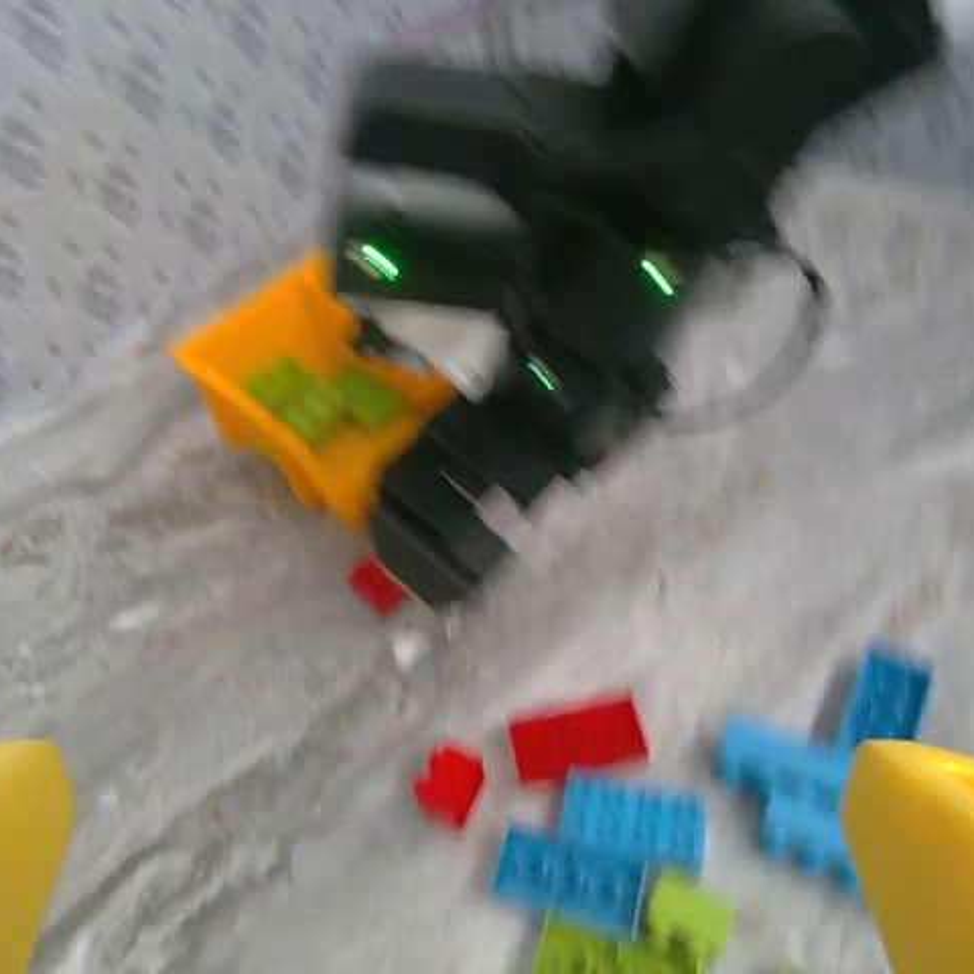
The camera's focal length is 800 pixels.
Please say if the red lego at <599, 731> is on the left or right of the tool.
Right.
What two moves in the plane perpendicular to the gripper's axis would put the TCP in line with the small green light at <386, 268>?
Left 20 millimeters, then up 29 millimeters.
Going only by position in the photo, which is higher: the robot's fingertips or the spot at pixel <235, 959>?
The robot's fingertips.
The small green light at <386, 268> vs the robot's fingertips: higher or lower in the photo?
Higher.
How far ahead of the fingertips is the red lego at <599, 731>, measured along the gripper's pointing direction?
232 millimeters.
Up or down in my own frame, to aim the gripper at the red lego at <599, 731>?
Down.
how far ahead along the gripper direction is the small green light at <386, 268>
172 millimeters.
